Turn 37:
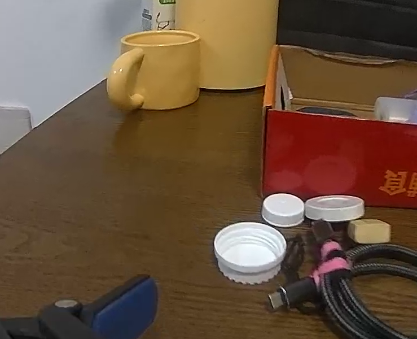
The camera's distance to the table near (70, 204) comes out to 0.31 m.
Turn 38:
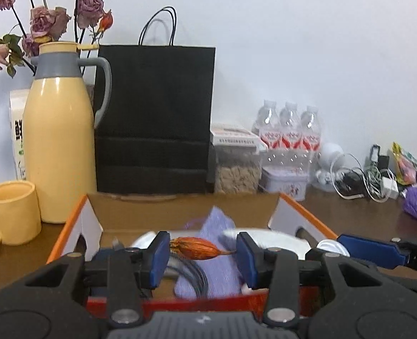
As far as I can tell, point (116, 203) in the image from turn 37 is 0.31 m from the camera.
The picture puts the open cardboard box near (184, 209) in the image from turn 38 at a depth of 0.42 m.
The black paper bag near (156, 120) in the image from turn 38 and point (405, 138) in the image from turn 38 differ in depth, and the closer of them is the black paper bag near (156, 120) in the image from turn 38.
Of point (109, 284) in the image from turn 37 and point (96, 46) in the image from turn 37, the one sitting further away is point (96, 46) in the image from turn 37.
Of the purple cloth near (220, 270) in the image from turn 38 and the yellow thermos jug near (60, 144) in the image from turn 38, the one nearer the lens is the purple cloth.
